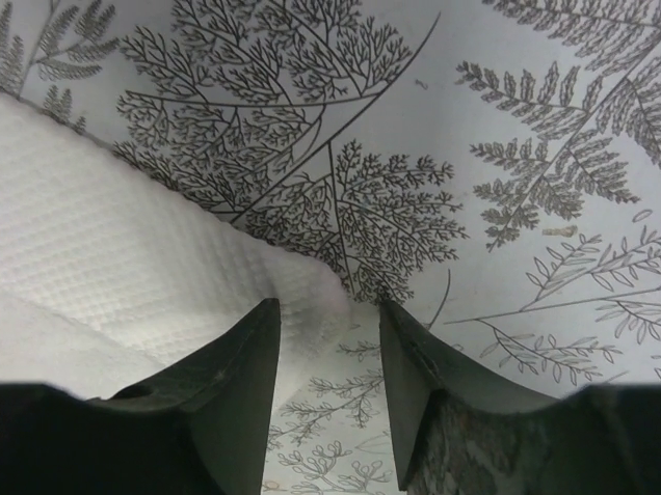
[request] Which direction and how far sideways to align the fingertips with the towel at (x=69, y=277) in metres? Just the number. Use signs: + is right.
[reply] -0.09
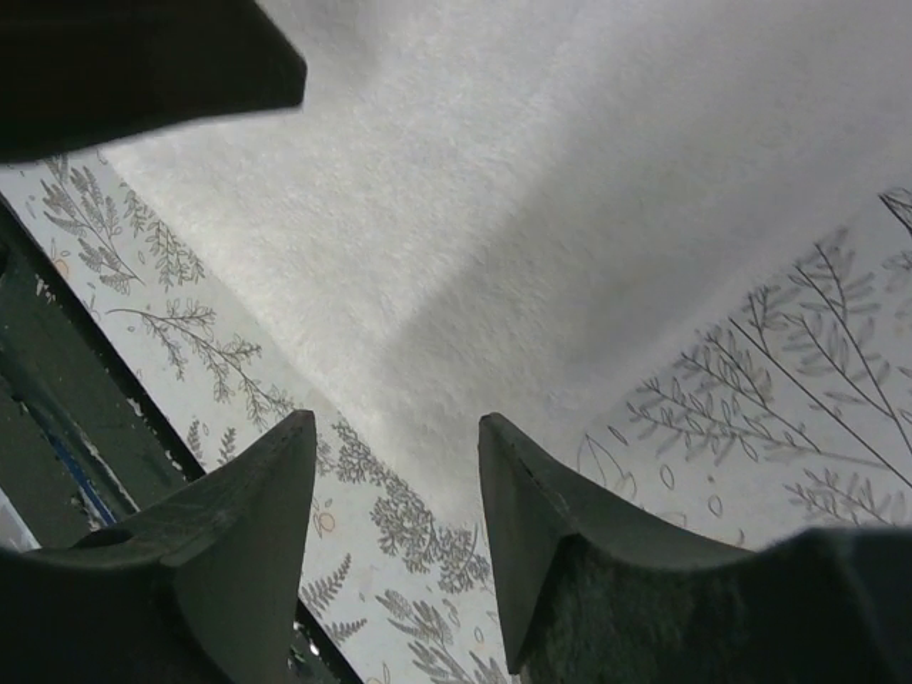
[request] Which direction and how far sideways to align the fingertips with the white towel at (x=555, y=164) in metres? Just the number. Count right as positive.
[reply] 0.04
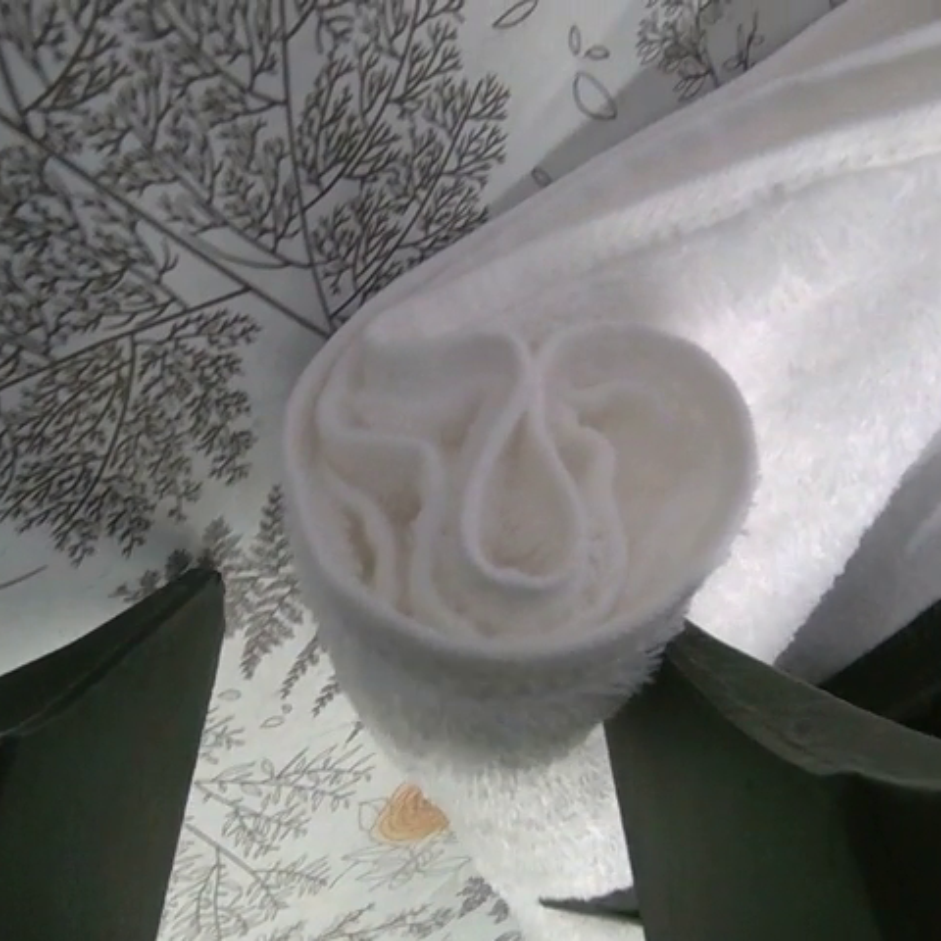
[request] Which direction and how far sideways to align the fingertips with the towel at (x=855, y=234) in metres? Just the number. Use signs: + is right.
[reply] 0.07
